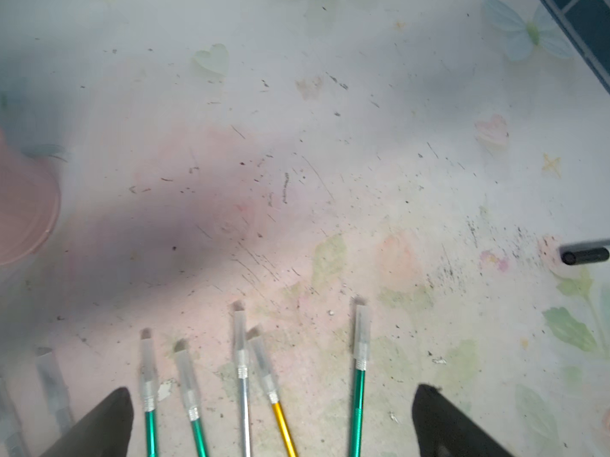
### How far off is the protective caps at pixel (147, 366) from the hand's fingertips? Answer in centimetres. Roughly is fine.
16 cm

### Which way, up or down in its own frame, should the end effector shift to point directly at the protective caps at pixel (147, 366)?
down

